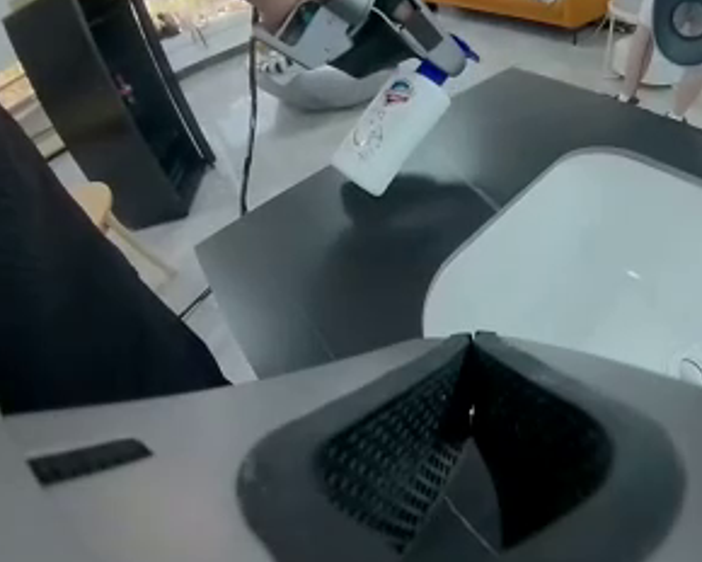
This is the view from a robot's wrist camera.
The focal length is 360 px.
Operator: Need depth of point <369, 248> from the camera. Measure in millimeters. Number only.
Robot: 308
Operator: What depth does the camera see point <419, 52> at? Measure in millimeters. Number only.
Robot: 262
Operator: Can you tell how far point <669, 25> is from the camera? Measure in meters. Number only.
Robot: 0.70
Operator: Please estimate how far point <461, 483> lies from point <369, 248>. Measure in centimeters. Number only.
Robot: 18
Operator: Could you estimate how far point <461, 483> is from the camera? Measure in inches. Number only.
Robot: 8
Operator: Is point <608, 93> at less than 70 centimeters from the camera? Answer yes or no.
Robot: No.
